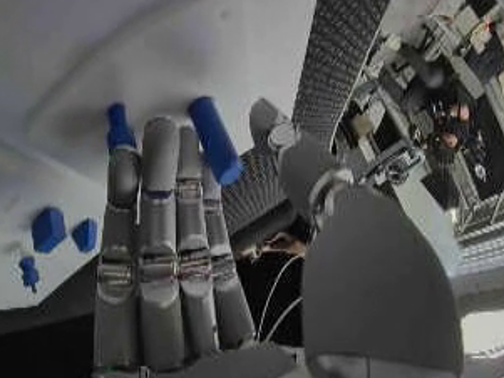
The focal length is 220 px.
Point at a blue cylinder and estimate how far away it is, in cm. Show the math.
Location: (223, 161)
Edges: (196, 99), (233, 181)
Apparent size = √((233 - 196)² + (181 - 99)²) = 90 px
Real size ≈ 4.6 cm
Depth = focal length × real size / apparent size = 220 × 4.6 / 90 = 11.2 cm
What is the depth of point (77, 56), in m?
0.06
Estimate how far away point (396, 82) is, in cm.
217.6
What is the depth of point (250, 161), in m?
0.27
